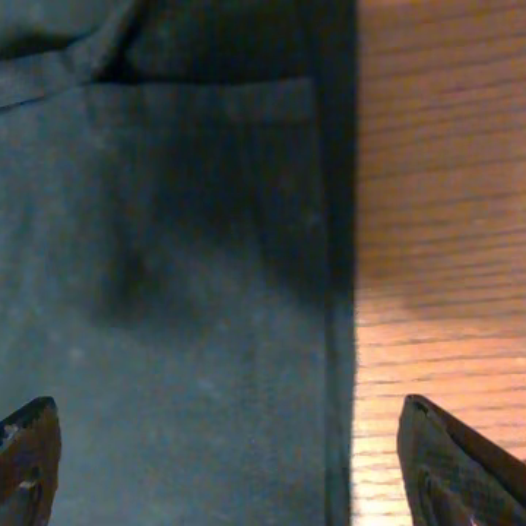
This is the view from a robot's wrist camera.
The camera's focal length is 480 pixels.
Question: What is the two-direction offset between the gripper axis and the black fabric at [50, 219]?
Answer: 46 mm left / 30 mm up

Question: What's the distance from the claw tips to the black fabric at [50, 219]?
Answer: 71 mm

